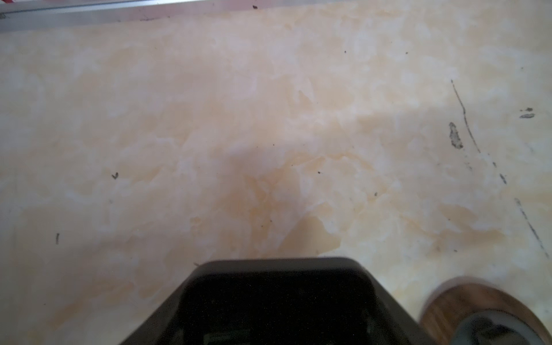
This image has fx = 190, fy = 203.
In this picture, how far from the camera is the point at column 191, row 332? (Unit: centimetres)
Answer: 6.8
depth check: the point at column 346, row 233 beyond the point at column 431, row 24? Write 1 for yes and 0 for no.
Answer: 0
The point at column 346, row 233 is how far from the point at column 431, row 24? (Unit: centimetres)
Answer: 21.1
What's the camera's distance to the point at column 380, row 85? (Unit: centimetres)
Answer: 16.9
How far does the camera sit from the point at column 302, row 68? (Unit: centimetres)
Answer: 16.8
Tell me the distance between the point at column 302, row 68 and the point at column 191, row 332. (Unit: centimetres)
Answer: 17.7
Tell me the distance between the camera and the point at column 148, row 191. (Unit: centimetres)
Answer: 13.6
